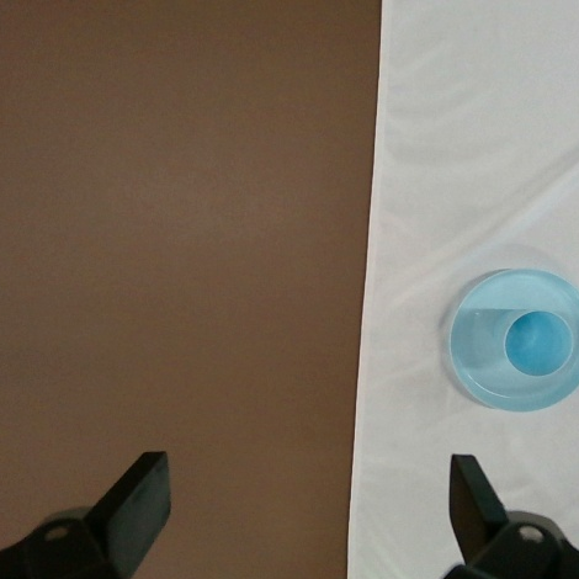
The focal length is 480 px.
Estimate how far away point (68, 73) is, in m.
0.603
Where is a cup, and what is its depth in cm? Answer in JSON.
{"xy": [537, 343], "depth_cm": 57.7}
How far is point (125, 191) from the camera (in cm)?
61.6
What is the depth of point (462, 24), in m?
0.576
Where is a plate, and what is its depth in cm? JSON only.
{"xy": [477, 357], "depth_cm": 61.3}
